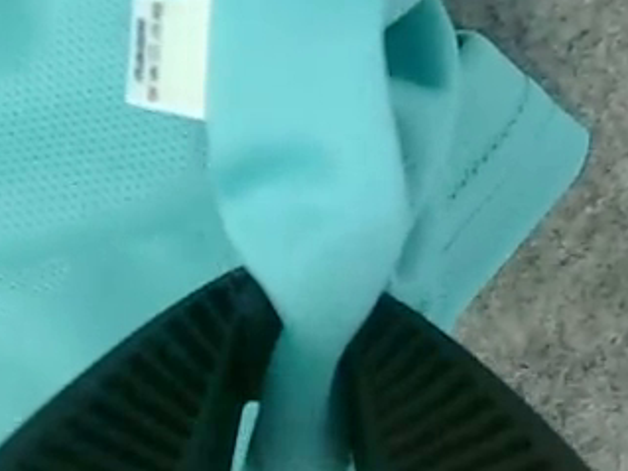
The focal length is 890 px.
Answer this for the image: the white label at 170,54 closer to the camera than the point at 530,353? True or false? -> True.
